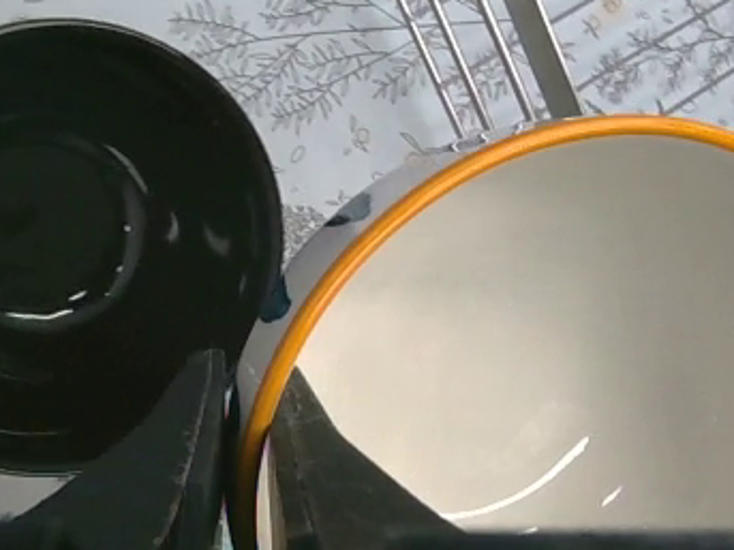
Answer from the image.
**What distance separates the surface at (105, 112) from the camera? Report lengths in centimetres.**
21.5 cm

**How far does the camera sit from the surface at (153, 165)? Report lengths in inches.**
9.0 in

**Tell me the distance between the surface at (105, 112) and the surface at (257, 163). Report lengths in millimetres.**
43 mm

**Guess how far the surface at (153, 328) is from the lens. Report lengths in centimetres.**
23.9 cm

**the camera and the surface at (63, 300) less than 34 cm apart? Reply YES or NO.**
YES

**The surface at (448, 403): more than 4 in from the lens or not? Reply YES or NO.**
YES

